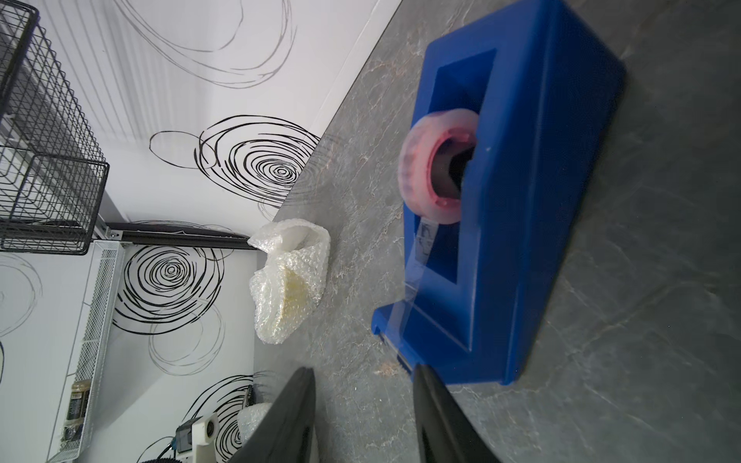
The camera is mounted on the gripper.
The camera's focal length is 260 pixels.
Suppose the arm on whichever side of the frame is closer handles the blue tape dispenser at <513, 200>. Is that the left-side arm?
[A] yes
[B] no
B

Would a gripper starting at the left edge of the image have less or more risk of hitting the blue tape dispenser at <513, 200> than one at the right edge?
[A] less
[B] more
A

